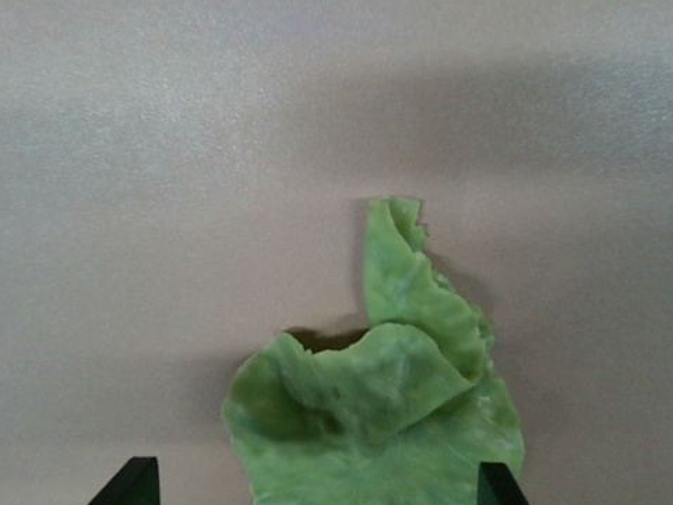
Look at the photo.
Depth of the lettuce located at (377, 431) from the viewer? A rough figure will do.
Answer:
Depth: 19 cm.
Along the viewing direction, how far away is point (246, 36)? A rough figure will do.
Answer:
About 17 cm from the camera.
Along the viewing direction, how far away is point (552, 293)? A rough figure will do.
Answer:
18 cm.
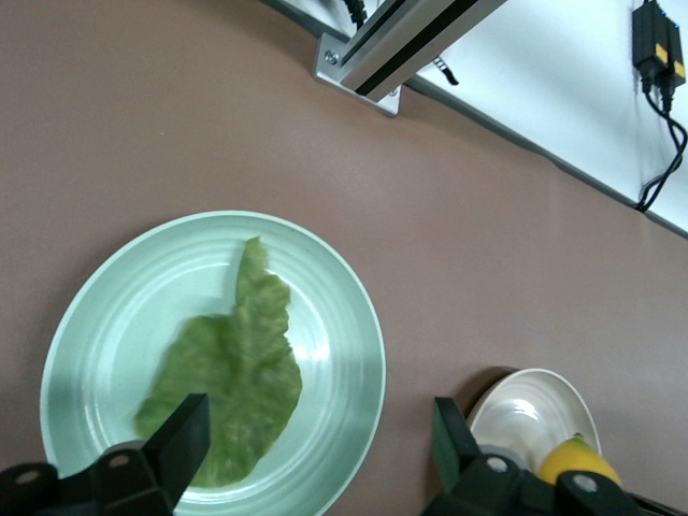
Depth of the pale mint plate located at (344, 312) from the viewer? A rough figure will do.
Answer:
Depth: 29 cm.
Along the viewing direction, how far away is point (529, 391)? A rough figure will do.
Answer:
About 39 cm from the camera.
Along the viewing direction, how far away is the dull-green lettuce located at (232, 371)? A rough figure will do.
Answer:
25 cm.
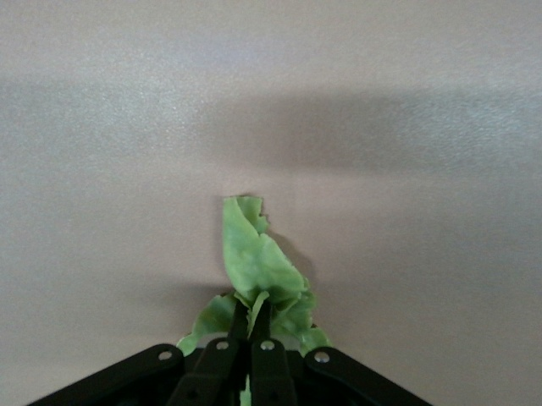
Depth of point (131, 277) from the viewer? A rough figure will do.
Answer:
Depth: 16 cm.
Along the viewing direction, how far away is the wrinkly green lettuce located at (257, 260)? A rough figure will do.
Answer:
About 14 cm from the camera.
Along the viewing direction, how far away is point (396, 221)? A rough figure will do.
Answer:
15 cm.
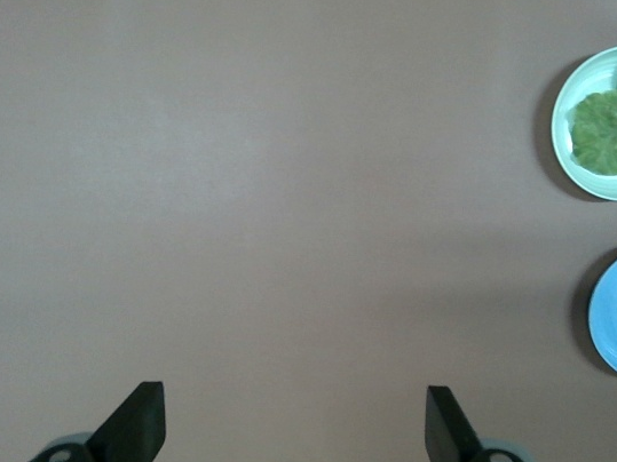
Depth of the lettuce located at (612, 130) from the viewer? A rough figure will do.
Answer:
Depth: 57 cm.
Along the viewing direction, how far away is point (52, 238)? A rough figure will do.
Answer:
About 63 cm from the camera.
Along the viewing direction, how far away is point (422, 438)? A rough figure will do.
Answer:
63 cm.
